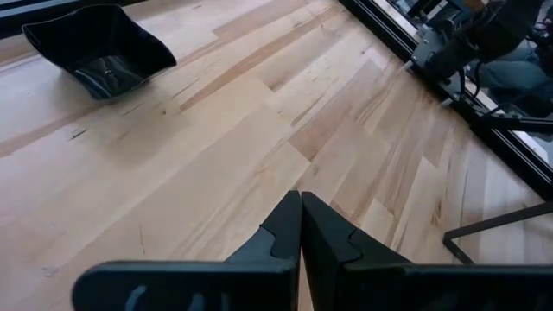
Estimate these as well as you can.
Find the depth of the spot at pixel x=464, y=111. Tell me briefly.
About 22.0 inches from the camera.
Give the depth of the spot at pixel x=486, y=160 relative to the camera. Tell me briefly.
The spot at pixel x=486, y=160 sits about 20.8 inches away.
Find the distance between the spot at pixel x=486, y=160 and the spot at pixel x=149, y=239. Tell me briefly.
The distance is about 23.2 inches.
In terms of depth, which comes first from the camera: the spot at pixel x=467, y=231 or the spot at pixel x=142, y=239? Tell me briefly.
The spot at pixel x=142, y=239 is in front.
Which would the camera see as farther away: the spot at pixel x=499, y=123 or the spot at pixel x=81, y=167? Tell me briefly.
The farther one is the spot at pixel x=499, y=123.
